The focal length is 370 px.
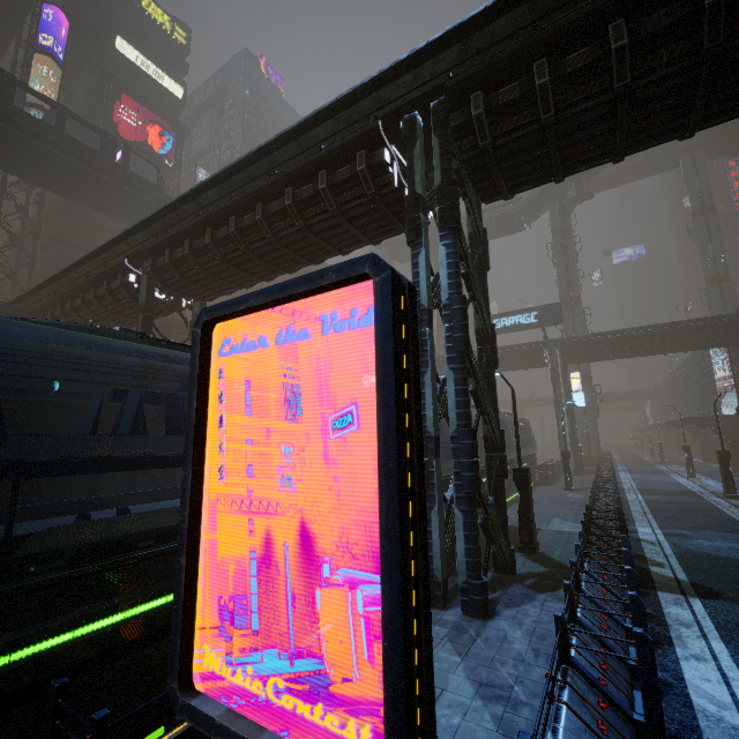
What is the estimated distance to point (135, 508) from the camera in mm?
15531

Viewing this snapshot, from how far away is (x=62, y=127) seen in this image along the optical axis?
26172mm

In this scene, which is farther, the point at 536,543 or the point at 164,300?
the point at 164,300

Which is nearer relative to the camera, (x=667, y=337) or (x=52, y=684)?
(x=52, y=684)

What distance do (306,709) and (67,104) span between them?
64.3 meters

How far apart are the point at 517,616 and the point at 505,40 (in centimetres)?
1220

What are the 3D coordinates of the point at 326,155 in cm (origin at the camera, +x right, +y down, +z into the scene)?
(-124, -614, 1059)

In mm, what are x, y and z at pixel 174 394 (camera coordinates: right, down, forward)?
(-3048, 389, 5789)

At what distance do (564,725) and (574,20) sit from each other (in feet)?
36.9

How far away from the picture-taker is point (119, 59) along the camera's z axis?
40.8m

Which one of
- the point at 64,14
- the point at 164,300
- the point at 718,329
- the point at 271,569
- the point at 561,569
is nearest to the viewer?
the point at 271,569

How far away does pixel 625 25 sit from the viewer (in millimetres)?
6902

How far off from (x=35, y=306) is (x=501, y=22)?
2760 cm

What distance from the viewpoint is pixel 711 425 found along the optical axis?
33.7 meters

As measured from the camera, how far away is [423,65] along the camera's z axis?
8641mm

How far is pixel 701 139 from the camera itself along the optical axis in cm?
4888

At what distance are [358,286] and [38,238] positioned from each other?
43.0 metres

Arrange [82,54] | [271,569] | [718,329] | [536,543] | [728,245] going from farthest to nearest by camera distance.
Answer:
[728,245] > [82,54] > [718,329] > [536,543] > [271,569]

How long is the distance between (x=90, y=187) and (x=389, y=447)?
3721cm

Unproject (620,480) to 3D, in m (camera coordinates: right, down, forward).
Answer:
(19.05, 8.45, 28.03)

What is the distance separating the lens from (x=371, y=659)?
19.6ft

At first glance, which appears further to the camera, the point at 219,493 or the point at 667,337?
the point at 667,337

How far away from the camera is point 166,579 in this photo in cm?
477
